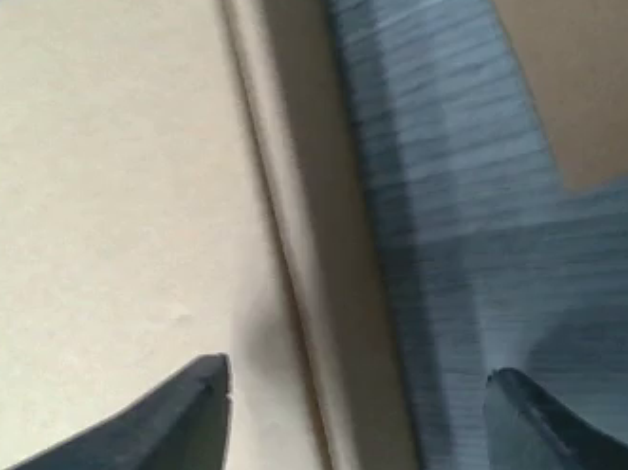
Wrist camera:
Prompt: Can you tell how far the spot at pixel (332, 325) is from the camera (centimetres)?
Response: roughly 15.1 centimetres

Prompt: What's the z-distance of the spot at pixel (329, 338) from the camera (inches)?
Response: roughly 5.9 inches

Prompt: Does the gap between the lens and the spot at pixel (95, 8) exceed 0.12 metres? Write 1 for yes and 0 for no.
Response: 1

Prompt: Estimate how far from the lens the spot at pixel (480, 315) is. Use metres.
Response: roughly 0.154 metres

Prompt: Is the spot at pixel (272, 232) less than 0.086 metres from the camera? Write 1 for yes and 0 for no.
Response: 0

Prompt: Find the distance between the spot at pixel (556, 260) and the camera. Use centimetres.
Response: roughly 13.8 centimetres

